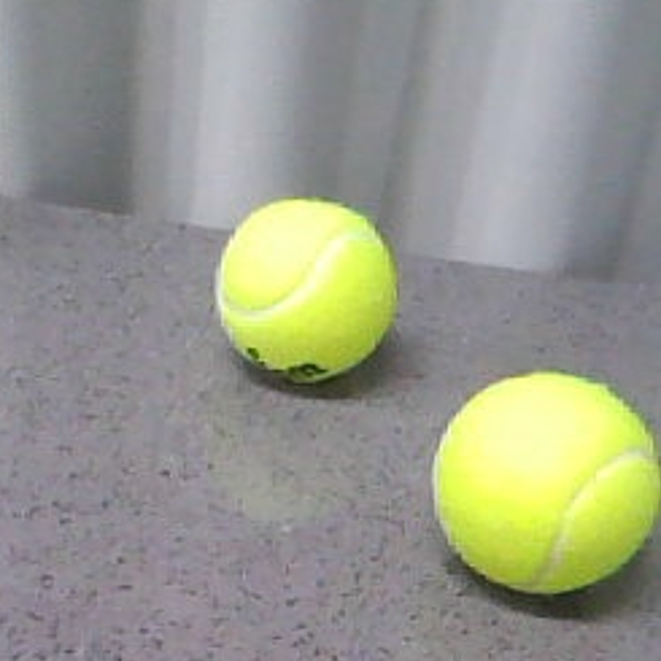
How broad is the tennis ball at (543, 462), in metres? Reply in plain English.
roughly 0.066 meters
